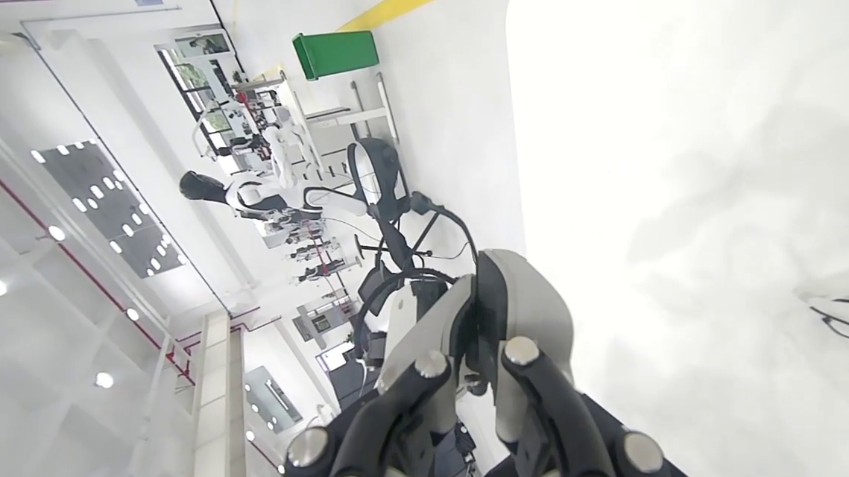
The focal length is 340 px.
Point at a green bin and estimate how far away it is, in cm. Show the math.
Pixel: (335, 53)
Edge pixels: (299, 59), (374, 41)
Size in the image = sqrt((374 - 299)^2 + (59 - 41)^2) = 77 px
Real size: about 50.1 cm
Depth = focal length * real size / size in the image = 340 * 50.1 / 77 = 221.2 cm
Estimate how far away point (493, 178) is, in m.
1.739
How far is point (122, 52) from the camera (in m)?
5.522
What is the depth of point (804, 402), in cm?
28.7
